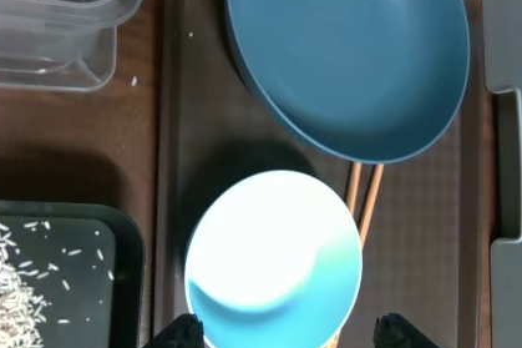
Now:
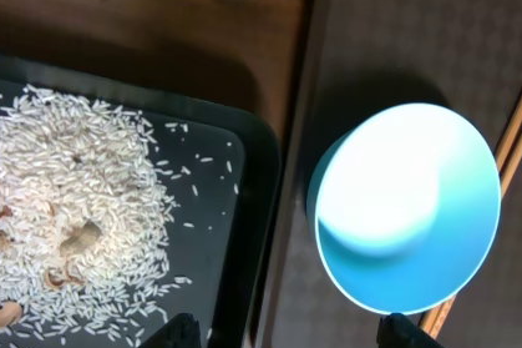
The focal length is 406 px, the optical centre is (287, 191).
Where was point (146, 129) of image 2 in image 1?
[2, 233]
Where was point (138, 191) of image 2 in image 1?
[0, 298]
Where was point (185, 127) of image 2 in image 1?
[46, 224]
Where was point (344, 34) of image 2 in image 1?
[198, 113]
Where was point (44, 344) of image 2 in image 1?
out of view
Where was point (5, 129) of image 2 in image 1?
out of view
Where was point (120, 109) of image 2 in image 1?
out of view
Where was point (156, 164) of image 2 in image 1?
[18, 266]
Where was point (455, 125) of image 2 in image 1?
[307, 184]
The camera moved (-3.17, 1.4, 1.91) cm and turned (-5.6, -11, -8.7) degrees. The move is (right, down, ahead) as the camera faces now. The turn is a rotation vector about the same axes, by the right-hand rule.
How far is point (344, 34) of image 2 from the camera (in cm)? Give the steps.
In image 1: (198, 113)
Lens distortion: small
Corrected for the turn = (198, 113) rotated by (5.6, 11, 8.7) degrees = (292, 66)
Shift in x = 292 - 344 = -52 px
Pixels from centre = 292 - 287 = 5 px
Depth = (focal length · move right - pixels from centre · move ahead) / shift = (406 · (-3.17) - 5 · 1.91) / (-52) = (-1287.02 - 9.55) / (-52) = -1296.57 / (-52) = 24.9 cm
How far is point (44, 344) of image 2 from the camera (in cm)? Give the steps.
In image 1: out of view, so can't triangulate
Depth by eye ≈ 21.9 cm
